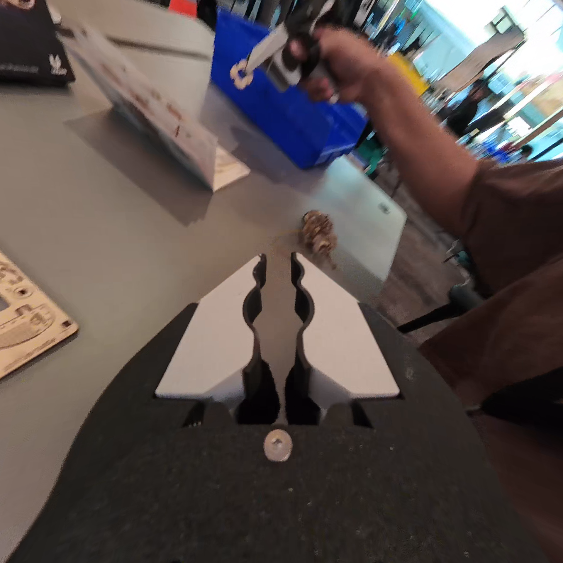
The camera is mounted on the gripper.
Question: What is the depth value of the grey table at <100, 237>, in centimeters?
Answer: about 20.9 cm

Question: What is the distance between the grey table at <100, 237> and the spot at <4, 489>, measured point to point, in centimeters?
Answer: about 17.1 cm

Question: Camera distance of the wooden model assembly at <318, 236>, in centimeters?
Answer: about 31.1 cm

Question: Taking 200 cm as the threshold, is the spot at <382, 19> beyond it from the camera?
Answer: yep

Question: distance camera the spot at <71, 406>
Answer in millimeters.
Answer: about 147 mm

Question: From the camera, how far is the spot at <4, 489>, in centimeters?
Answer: about 12.1 cm

